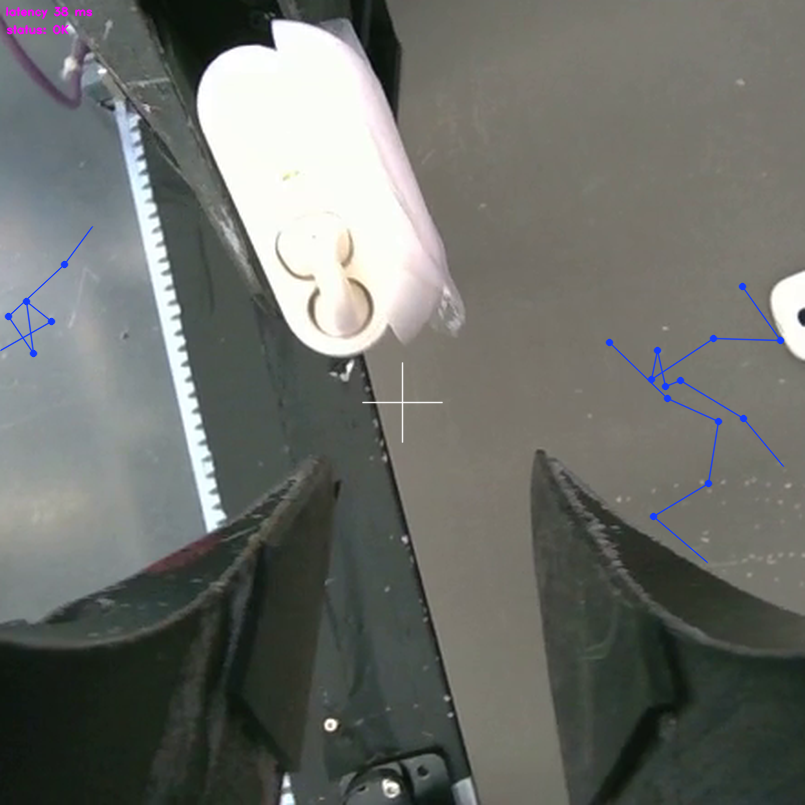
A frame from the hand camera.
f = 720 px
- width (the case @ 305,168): 0.04 m
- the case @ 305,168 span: 0.06 m
